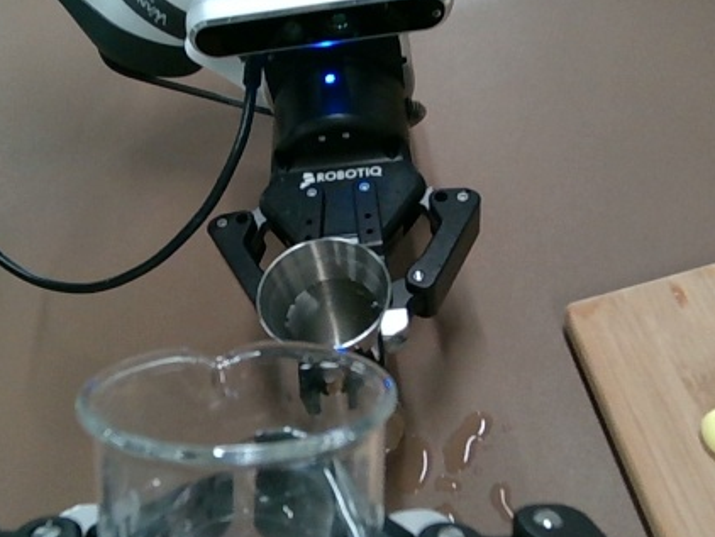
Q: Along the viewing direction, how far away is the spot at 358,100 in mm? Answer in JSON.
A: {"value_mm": 299}
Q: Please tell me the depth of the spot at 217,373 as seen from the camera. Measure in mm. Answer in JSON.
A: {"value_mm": 157}
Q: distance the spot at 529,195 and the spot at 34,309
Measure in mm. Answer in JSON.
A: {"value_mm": 353}
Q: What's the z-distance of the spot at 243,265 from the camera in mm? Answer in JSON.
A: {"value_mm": 292}
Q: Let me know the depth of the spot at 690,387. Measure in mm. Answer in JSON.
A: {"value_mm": 304}
